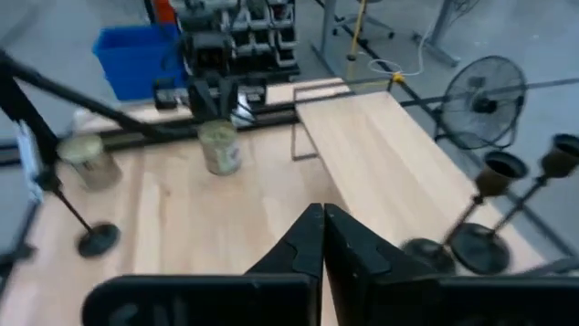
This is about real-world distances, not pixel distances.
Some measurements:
Judging from the image, how far is point x=238, y=238 from point x=530, y=247?
Answer: 424 millimetres.
Check whether the distance from the camera to point x=530, y=247 exceeds 630 millimetres. (yes/no)
Answer: No.
Which is farther out, point x=346, y=122 or point x=471, y=128?
Answer: Point x=471, y=128.
Tell me the distance between the camera and point x=238, y=238.
Answer: 530 millimetres.
How far does point x=292, y=23 lie from the point of view of this shot?
Answer: 2206 millimetres.
Point x=184, y=247 is how far from the camera?
Answer: 517 millimetres.
Depth estimate for point x=87, y=235, please.
Answer: 517 millimetres.
